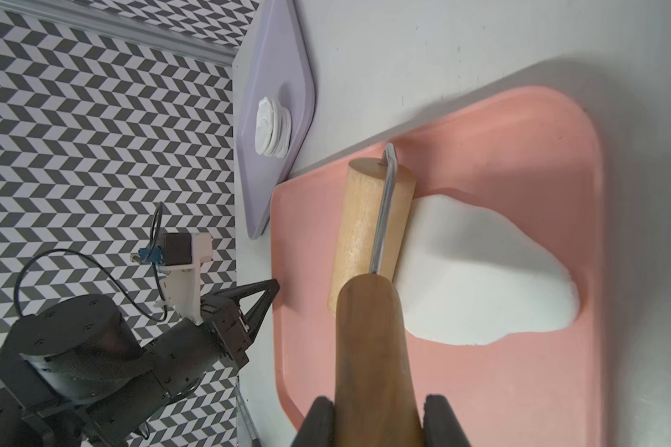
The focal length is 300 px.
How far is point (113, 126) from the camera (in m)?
0.61
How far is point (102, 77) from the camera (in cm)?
58.8
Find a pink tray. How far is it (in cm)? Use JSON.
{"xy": [512, 154], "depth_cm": 13.8}
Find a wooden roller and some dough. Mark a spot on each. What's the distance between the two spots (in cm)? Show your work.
Wooden roller: pixel (366, 175), depth ≈ 16.9 cm
Dough: pixel (482, 285), depth ≈ 14.8 cm
Offset in the image plane ≈ 7.6 cm
Depth offset = 16.9 - 14.8 = 2.1 cm
Total distance = √(offset in the image plane² + depth offset²) = √(7.6² + 2.1²) = 7.9 cm
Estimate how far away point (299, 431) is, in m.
0.07
